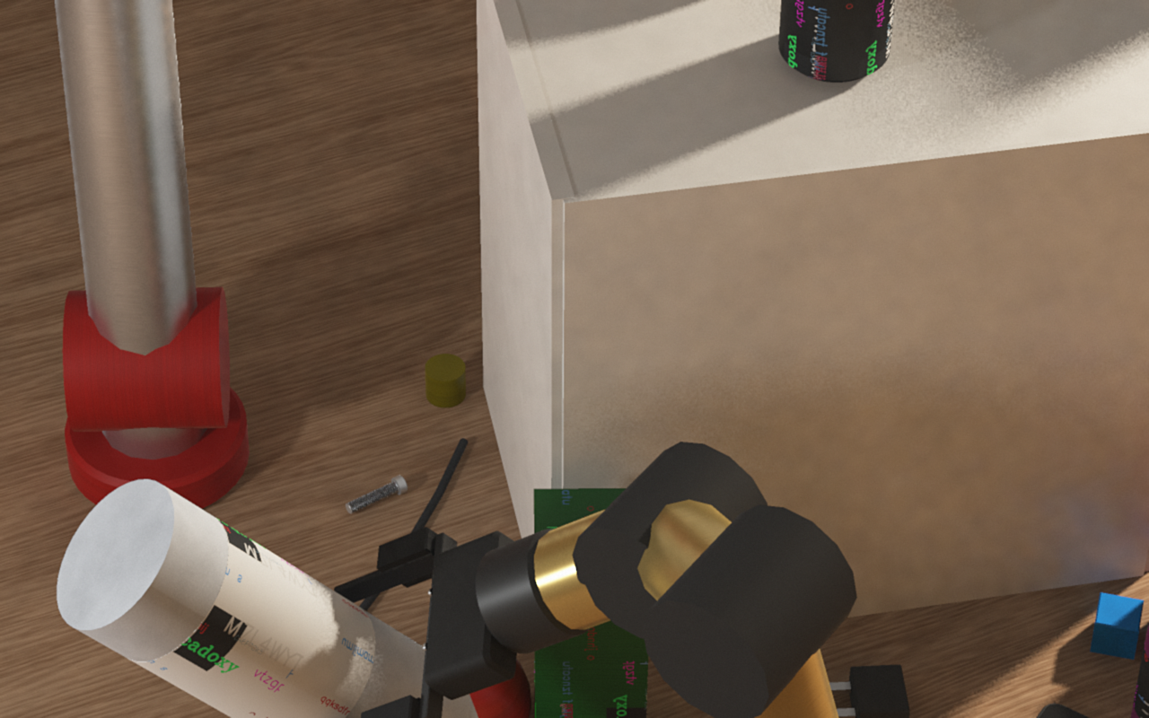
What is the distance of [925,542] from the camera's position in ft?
6.742

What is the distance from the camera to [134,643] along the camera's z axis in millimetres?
1666

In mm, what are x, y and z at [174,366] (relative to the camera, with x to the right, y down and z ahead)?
(-262, 5, 2086)

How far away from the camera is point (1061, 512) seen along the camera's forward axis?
2.060 m

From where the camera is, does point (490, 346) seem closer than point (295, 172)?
Yes

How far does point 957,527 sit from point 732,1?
375mm

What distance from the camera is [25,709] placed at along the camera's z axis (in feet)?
6.654

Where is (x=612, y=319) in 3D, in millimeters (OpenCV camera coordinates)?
(22, -23, 1869)

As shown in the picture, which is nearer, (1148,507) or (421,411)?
(1148,507)

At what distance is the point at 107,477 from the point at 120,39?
0.333 meters

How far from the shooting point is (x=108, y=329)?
2.080m

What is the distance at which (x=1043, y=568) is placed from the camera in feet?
6.873

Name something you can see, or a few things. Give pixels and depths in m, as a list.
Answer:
- cylinder [445, 380]: 2.216 m
- block [1117, 626]: 2.048 m

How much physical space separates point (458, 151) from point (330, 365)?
25.6 cm

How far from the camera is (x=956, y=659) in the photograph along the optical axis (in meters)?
2.064

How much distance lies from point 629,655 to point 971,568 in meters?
0.277

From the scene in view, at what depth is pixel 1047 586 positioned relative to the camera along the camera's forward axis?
210.8cm

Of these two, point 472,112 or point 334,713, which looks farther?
point 472,112
